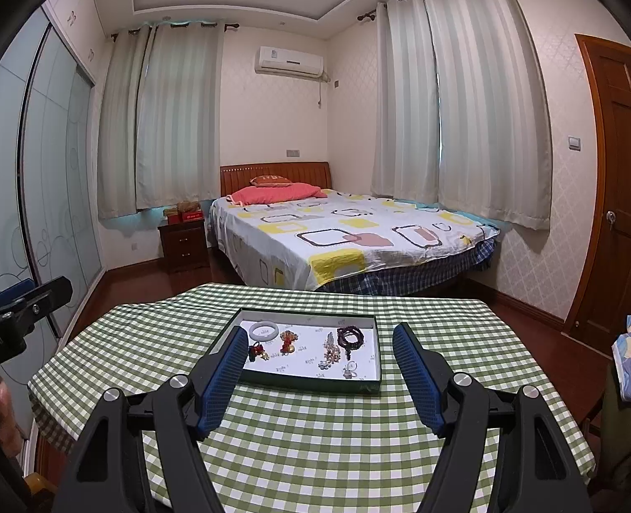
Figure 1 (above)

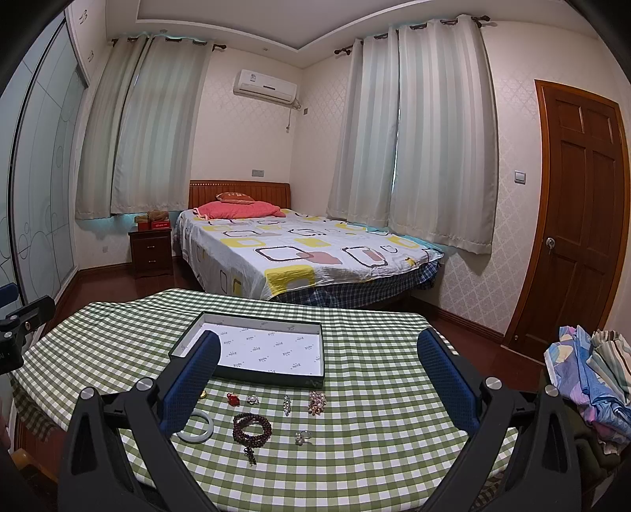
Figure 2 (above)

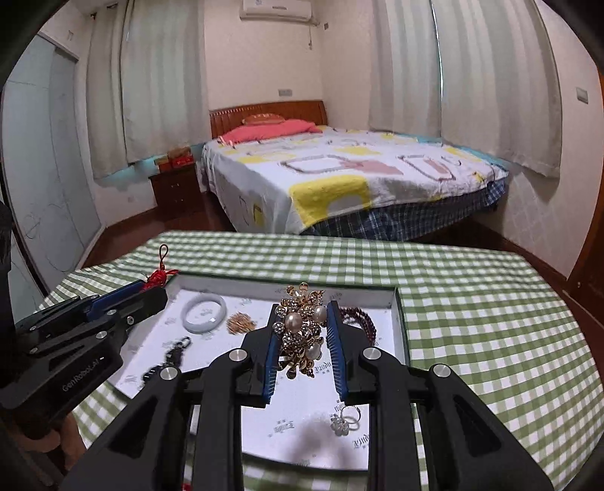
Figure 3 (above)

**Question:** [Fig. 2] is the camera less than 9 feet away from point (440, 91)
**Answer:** yes

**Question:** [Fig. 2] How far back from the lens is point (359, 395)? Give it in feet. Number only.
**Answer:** 1.4

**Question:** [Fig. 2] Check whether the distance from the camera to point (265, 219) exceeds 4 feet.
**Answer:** yes

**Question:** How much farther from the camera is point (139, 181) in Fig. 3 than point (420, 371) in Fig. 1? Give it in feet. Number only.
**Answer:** 5.9

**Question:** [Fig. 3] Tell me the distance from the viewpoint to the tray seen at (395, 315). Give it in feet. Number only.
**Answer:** 0.8

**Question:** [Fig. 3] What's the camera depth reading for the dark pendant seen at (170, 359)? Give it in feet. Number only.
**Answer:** 0.7

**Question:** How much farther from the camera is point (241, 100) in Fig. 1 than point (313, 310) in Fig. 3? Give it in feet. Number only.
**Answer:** 7.5

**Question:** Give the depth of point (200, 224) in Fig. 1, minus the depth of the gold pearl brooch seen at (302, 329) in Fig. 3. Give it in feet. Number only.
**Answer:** 6.8

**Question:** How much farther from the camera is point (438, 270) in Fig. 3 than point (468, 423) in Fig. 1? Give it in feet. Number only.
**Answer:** 1.0

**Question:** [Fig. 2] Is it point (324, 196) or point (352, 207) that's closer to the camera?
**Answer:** point (352, 207)

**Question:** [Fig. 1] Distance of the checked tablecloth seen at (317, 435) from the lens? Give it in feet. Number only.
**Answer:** 1.0

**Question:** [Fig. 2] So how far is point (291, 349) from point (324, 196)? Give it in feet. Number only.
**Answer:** 7.8

